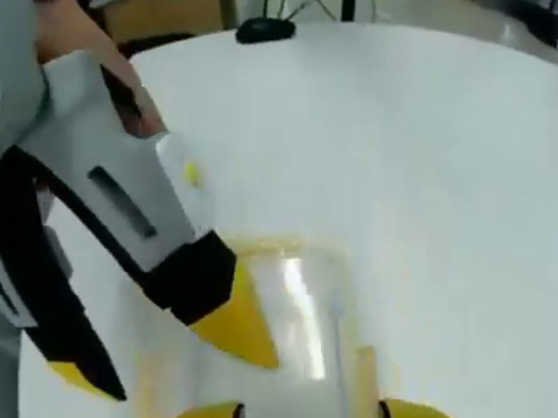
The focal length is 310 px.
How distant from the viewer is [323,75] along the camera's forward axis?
0.381 metres

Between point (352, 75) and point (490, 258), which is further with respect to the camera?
point (352, 75)

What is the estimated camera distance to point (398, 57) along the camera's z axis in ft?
1.355

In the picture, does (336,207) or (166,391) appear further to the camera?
(336,207)

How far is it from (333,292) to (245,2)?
7.275 ft

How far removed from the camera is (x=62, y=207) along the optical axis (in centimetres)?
30.0

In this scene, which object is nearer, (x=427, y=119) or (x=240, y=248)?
(x=240, y=248)

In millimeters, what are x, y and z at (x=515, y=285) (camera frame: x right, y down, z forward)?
(201, 58, 198)

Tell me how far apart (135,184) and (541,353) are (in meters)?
0.292

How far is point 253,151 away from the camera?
305 mm

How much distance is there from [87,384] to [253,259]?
0.510 feet

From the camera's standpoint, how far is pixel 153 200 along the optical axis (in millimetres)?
77

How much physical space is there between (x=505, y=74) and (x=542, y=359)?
48.6 cm

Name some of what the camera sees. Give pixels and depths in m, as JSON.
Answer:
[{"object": "container", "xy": [295, 379], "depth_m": 0.183}]

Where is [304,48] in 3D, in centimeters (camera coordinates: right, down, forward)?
(3.3, -25.6, 43.6)

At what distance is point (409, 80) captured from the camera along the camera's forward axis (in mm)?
371

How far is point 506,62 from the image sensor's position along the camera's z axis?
43.5 cm

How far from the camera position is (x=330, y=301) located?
21.2 centimetres
